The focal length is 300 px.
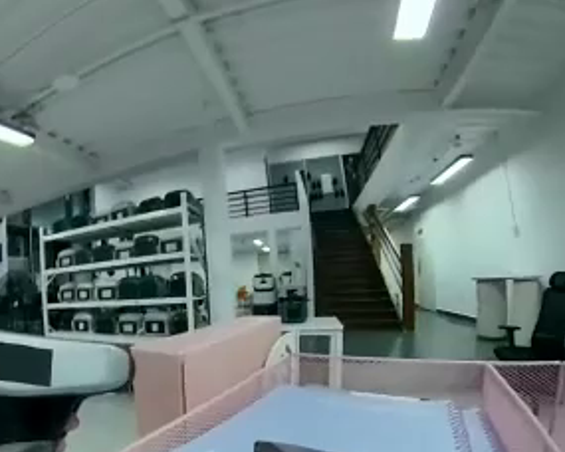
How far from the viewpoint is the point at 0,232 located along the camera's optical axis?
14.854ft

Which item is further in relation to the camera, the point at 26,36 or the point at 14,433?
the point at 26,36

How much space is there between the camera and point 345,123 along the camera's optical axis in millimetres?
3260

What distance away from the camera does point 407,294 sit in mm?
4658

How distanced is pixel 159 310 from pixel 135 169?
73.53 inches

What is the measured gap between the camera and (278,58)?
255.5cm

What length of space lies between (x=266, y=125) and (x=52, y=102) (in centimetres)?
215.5

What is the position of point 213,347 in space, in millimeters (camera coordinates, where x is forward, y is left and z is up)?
(247, 56, -107)

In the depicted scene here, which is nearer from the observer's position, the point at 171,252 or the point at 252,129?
the point at 171,252

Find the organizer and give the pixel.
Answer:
[546, 399]

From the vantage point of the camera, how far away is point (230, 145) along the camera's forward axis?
3.399 metres

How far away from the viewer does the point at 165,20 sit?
1.862 m

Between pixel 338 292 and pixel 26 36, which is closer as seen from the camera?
pixel 26 36

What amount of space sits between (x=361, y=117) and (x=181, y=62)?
1818 millimetres

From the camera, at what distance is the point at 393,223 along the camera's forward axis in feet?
20.035

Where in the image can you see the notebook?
(334, 423)

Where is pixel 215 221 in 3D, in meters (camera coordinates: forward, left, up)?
(3.222, 0.701, 0.066)

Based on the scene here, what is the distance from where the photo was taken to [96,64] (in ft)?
6.502

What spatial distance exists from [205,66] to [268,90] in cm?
90.8
